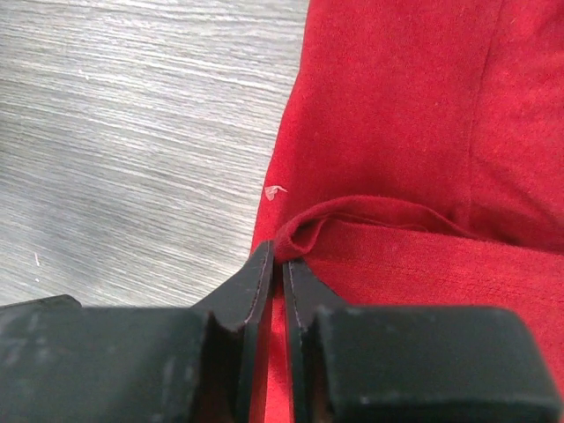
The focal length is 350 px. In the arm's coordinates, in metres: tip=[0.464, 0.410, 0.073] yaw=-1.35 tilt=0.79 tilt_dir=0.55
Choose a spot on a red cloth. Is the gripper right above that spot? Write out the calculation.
Red cloth: at (418, 162)
Spot straight below the gripper: (304, 231)
Gap right in the picture ≈ 0.057 m
Gap up in the picture ≈ 0.039 m
Picture right, in the arm's axes = (cos(yaw), sin(yaw)) = (cos(-1.35), sin(-1.35)) = (0.219, -0.976)
Picture up, in the arm's axes = (-sin(yaw), cos(yaw)) = (0.976, 0.219)
Move = gap right * picture right + gap up * picture up = 0.057 * (0.219, -0.976) + 0.039 * (0.976, 0.219) = (0.051, -0.047) m
Target = tip + move = (0.464, 0.410) + (0.051, -0.047) = (0.515, 0.363) m
Length of the move = sqrt(0.051^2 + (-0.047)^2) = 0.069 m
Lined up (within 0.02 m)? 0.069 >= 0.02, so no
